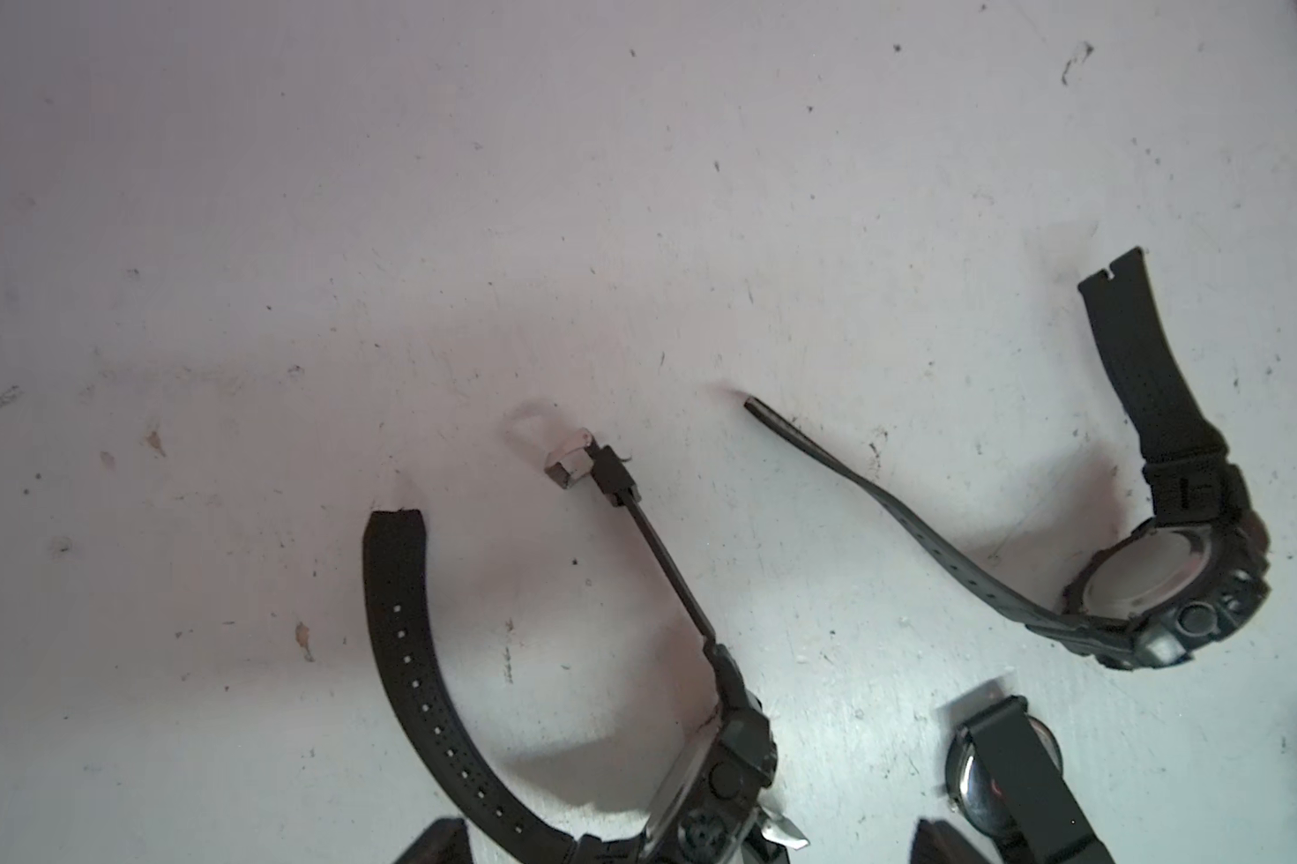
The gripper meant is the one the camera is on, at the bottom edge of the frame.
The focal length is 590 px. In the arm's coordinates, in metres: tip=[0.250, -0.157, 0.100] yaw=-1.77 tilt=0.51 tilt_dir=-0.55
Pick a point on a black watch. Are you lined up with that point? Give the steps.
Black watch: at (709, 805)
Spot straight below the gripper: (631, 700)
Offset right in the image ≈ 0.012 m
Offset up in the image ≈ -0.011 m
Image right, in the arm's axes = (cos(yaw), sin(yaw)) = (cos(-1.77), sin(-1.77)) = (-0.198, -0.980)
Image up, in the arm's axes = (-sin(yaw), cos(yaw)) = (0.980, -0.198)
Move = offset right × image right + offset up × image up = 0.012 × (-0.198, -0.980) + (-0.011) × (0.980, -0.198) = (-0.013, -0.010) m
New position = tip + move = (0.250, -0.157) + (-0.013, -0.010) = (0.237, -0.167) m
Length of the move = √((-0.013)² + (-0.010)²) = 0.016 m
Lined up (within 0.02 m)? 0.016 < 0.02, so yes
